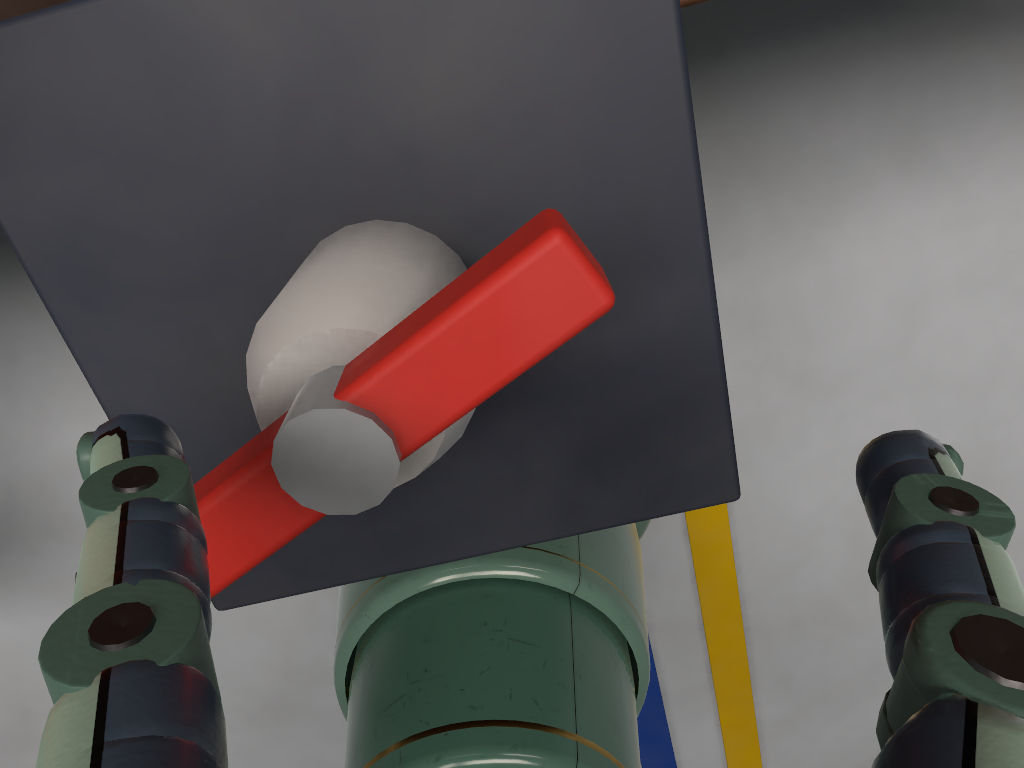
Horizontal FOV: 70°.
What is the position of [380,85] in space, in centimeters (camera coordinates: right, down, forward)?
(-2.5, -5.6, 13.7)

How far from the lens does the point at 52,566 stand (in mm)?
1222

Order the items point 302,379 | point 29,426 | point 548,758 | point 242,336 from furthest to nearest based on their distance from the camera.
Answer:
point 29,426 > point 548,758 > point 242,336 > point 302,379

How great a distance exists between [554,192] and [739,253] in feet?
3.071

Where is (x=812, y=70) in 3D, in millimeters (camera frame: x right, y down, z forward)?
(376, -392, 917)

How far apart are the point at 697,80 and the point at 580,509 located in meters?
0.870

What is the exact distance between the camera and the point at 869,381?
111.5cm

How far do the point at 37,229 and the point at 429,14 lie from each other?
8.9cm

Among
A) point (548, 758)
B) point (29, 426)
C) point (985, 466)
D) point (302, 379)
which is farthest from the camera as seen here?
point (985, 466)

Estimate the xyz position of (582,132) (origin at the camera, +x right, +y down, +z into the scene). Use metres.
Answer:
(0.014, -0.049, 0.142)

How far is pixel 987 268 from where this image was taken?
104.0cm

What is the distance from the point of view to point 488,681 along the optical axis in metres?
0.547

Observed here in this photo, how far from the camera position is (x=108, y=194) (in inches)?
5.69

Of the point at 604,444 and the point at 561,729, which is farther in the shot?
the point at 561,729

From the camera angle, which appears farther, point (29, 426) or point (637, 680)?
point (29, 426)

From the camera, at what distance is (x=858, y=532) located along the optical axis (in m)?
1.243

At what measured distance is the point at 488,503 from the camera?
18.0 cm

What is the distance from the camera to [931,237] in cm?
101.8

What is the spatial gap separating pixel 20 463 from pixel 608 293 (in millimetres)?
1299

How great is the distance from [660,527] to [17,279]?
1027 mm

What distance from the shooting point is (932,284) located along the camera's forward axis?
3.440 ft

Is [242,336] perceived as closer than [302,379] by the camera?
No

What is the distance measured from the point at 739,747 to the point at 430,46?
1620 millimetres
